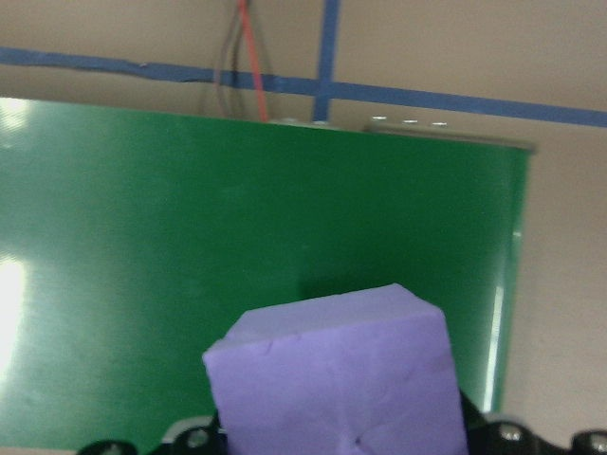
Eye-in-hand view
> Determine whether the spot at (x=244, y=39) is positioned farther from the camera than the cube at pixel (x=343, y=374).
yes
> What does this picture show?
A close view of a purple block at the gripper, above a shiny green surface with blue tape lines and a red wire on the tan surface beyond it.
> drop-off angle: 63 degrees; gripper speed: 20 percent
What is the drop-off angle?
63 degrees
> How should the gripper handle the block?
Hold it gently but firmly by opposite sides, since it may be soft enough to dent.
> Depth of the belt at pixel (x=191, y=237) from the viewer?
It's about 19.7 cm away.
